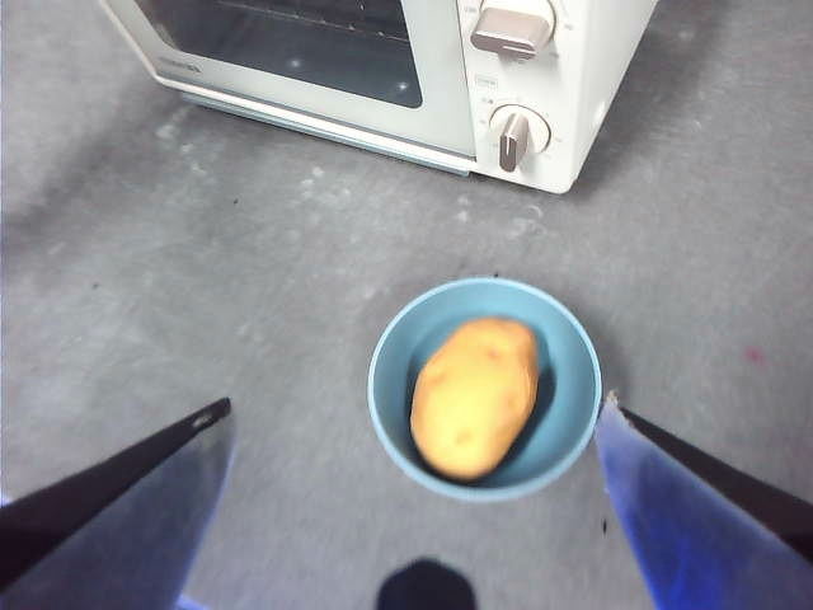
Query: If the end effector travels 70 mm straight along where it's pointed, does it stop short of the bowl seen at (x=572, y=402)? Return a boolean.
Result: True
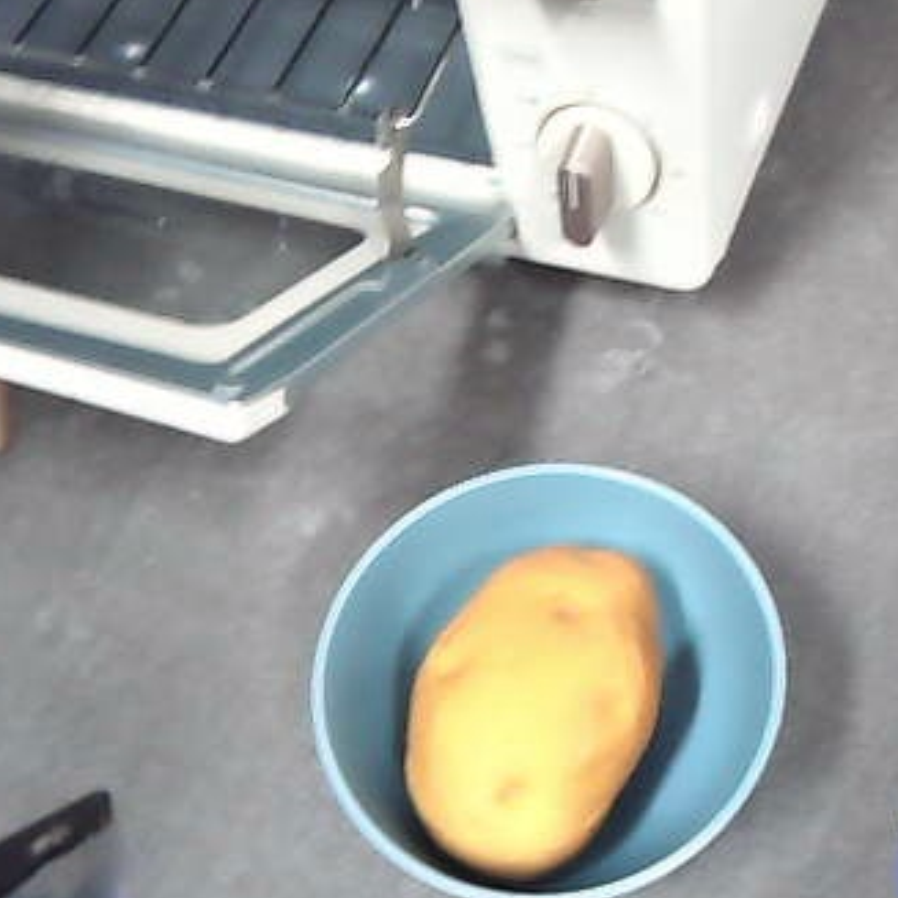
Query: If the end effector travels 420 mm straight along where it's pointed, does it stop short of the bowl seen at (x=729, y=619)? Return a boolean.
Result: False
